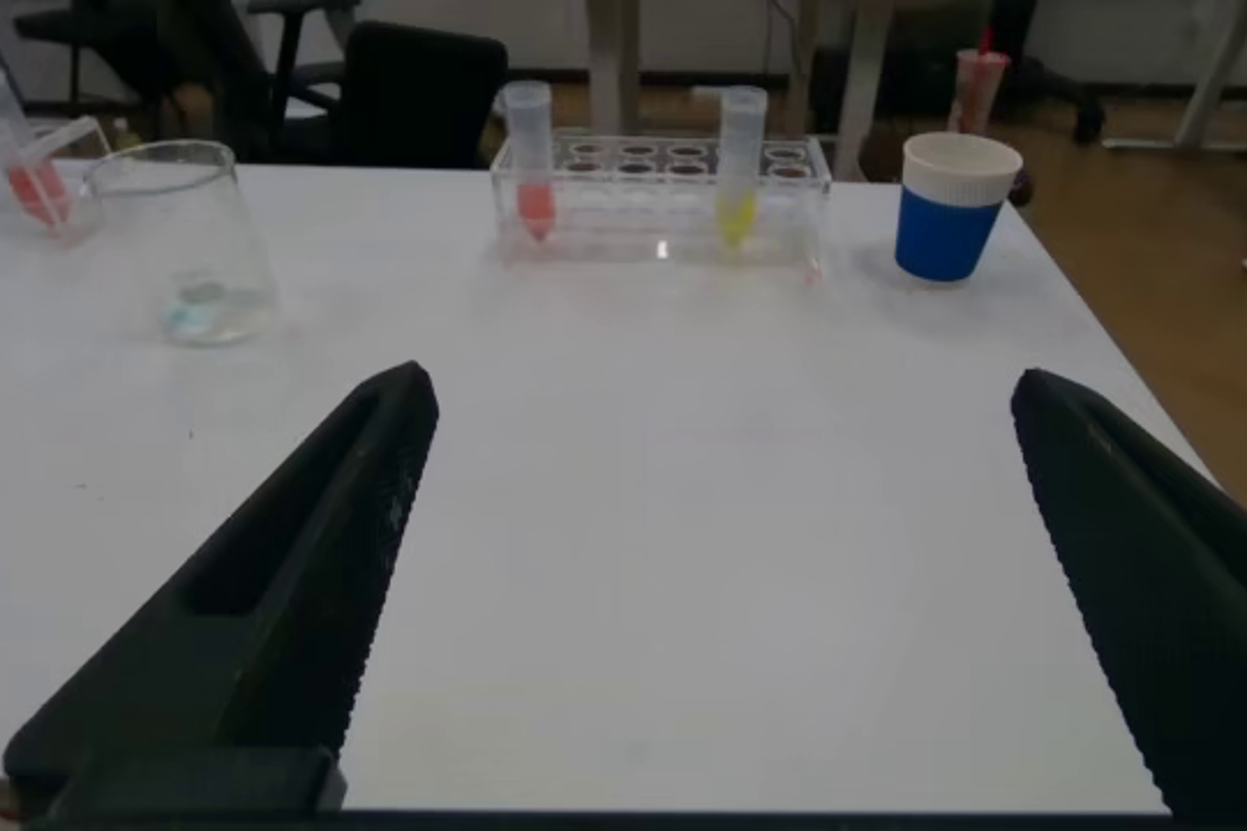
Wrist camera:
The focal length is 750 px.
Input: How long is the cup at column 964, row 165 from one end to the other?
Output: Approximately 105 millimetres.
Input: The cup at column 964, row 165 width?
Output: Looks like 64 millimetres.
